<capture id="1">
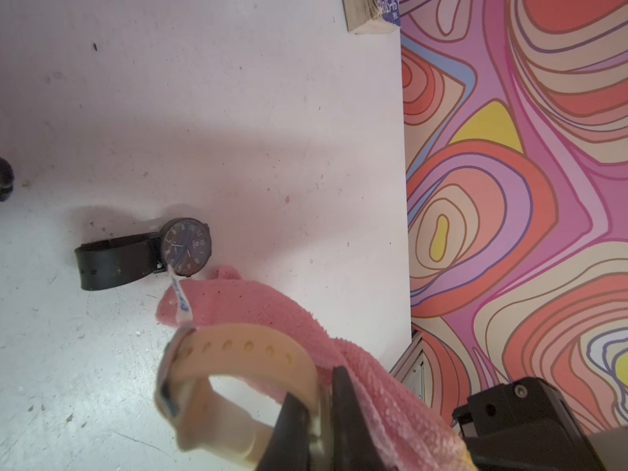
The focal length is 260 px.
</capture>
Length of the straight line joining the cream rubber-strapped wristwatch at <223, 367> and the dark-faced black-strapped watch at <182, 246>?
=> Approx. 13 centimeters.
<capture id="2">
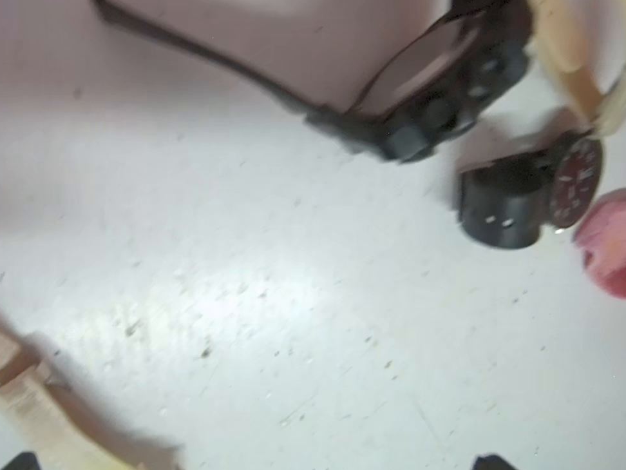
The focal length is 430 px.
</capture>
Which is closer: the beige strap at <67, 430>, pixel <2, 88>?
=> Pixel <2, 88>.
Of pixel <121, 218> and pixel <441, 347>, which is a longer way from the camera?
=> Pixel <441, 347>.
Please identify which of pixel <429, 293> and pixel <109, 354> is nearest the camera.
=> Pixel <109, 354>.
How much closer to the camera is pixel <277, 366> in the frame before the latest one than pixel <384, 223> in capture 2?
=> 10 centimeters.
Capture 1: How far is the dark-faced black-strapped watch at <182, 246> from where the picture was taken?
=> Approx. 19 centimeters.
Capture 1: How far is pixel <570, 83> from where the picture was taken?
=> Approx. 38 centimeters.
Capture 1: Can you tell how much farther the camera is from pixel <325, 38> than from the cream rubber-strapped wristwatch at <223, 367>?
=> Approx. 24 centimeters.
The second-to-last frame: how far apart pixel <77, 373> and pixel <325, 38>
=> Approx. 37 centimeters.
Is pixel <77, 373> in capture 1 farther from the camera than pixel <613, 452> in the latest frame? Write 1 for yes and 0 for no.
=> 0
